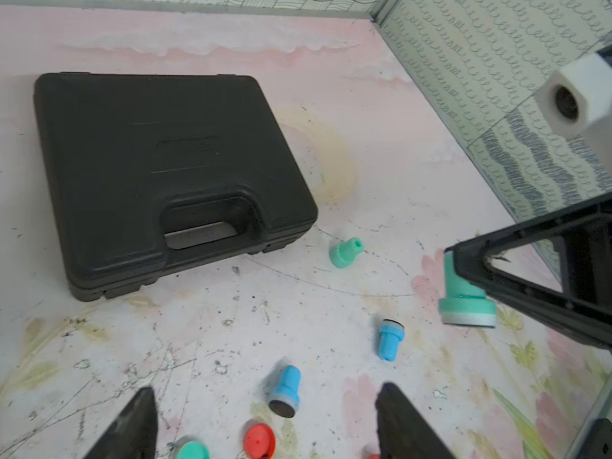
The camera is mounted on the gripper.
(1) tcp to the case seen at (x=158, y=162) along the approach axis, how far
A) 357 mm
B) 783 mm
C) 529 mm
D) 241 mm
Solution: D) 241 mm
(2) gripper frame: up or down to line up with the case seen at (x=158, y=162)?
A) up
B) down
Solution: B) down
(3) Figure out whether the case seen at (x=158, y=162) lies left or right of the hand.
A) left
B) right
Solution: A) left
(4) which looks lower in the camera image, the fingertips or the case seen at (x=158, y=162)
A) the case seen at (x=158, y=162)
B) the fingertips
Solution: B) the fingertips
